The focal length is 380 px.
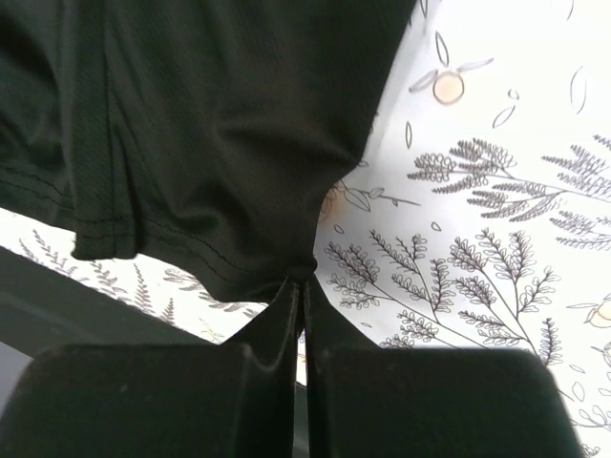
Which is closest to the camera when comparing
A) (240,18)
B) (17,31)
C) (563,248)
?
(240,18)

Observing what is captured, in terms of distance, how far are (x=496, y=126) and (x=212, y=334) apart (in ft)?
0.577

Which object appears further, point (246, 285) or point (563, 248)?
point (246, 285)

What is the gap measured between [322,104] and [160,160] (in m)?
0.066

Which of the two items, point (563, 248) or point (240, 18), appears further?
point (563, 248)

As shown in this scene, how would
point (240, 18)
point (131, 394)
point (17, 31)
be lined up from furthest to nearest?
point (17, 31) > point (240, 18) > point (131, 394)

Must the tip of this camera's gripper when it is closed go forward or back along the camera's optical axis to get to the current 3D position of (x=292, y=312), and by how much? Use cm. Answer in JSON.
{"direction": "back", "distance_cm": 4.6}

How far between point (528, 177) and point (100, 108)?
0.153 metres

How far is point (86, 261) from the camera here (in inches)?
8.69

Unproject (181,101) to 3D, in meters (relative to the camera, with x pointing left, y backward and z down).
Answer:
(0.042, -0.126, -0.045)

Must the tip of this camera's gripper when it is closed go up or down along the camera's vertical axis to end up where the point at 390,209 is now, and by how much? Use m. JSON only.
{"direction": "up", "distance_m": 0.028}

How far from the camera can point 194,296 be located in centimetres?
20.4

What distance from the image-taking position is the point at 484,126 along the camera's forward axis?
117 millimetres

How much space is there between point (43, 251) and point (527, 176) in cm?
26.0

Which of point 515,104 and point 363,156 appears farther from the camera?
point 363,156

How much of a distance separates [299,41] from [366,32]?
19mm

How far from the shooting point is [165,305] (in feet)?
0.710

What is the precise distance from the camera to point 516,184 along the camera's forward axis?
12.2 cm

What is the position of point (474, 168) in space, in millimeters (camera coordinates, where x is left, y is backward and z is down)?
(-56, -124, -22)

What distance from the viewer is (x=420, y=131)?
0.124 meters

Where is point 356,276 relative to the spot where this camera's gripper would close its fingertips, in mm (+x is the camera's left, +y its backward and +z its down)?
(-23, -12, -1)

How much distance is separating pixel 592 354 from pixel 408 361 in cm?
15.4

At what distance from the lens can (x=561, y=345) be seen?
0.146 metres

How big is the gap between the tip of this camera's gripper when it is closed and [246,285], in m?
0.024

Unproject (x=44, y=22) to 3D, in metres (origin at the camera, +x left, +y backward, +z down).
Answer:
(0.099, -0.141, -0.080)

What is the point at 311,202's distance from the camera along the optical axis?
128mm

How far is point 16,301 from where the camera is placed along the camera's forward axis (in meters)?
0.274
